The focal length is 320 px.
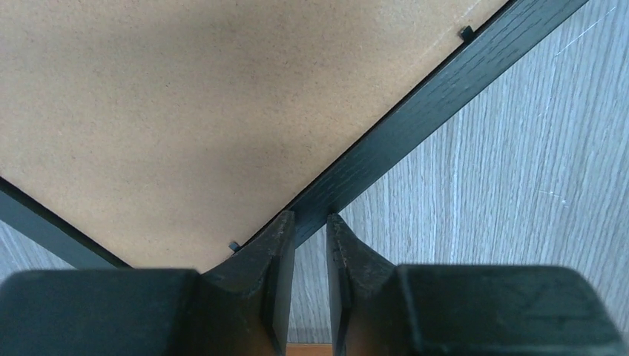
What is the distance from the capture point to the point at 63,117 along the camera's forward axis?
0.530 feet

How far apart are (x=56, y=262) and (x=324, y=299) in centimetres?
17.1

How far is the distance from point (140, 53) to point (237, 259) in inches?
4.46

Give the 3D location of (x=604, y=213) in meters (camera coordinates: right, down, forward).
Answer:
(0.154, 0.018, 0.168)

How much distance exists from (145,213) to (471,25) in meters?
0.19

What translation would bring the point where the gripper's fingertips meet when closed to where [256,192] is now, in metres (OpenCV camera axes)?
(-0.028, -0.011, 0.019)

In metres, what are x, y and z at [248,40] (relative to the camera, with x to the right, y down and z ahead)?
(-0.028, -0.060, 0.138)

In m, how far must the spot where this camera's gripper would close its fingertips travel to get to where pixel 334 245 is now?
0.05

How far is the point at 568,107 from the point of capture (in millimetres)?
147

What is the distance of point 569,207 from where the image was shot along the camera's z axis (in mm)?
167

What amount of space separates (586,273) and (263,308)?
0.21 meters

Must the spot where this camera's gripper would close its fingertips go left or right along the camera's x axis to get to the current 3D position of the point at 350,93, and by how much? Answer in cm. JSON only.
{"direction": "right", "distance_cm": 1.9}

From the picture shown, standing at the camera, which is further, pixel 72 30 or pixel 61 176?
pixel 61 176

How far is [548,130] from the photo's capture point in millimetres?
152

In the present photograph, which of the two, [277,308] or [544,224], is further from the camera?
[544,224]

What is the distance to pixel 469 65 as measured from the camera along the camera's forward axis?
13.6cm

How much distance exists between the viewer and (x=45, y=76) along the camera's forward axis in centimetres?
15.4

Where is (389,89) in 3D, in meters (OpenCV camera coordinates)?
(0.034, -0.041, 0.144)

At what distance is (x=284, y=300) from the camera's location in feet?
0.33

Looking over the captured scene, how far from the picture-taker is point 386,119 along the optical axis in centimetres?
14.7

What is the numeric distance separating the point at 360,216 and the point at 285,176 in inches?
1.86

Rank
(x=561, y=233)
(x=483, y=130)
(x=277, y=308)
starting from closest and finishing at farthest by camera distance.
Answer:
(x=277, y=308) < (x=483, y=130) < (x=561, y=233)

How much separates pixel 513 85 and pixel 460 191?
2.20 inches

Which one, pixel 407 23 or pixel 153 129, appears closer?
pixel 407 23

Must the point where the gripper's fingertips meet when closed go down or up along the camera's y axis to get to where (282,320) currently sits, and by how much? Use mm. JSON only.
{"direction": "down", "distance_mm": 24}

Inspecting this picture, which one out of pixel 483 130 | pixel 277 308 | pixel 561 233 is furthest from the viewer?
pixel 561 233

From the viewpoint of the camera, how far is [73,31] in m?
0.14
